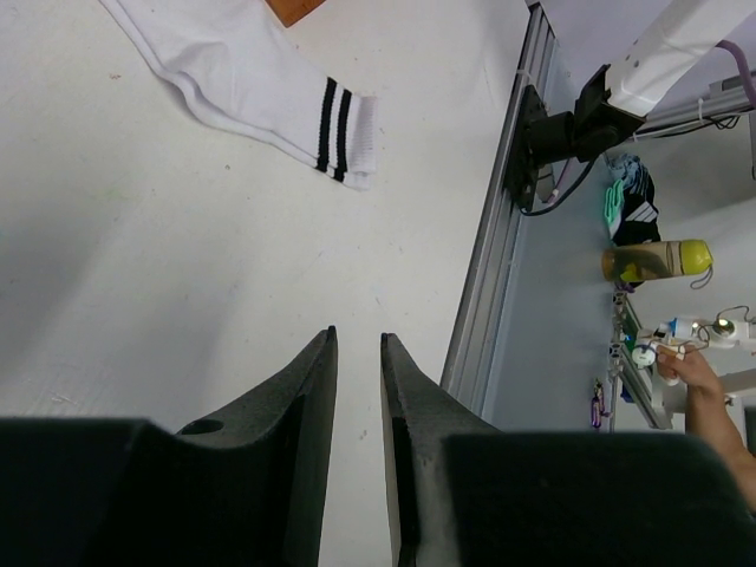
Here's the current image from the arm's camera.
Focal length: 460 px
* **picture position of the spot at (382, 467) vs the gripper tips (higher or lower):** lower
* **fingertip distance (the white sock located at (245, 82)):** 0.226 m
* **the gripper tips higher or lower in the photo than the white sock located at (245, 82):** lower
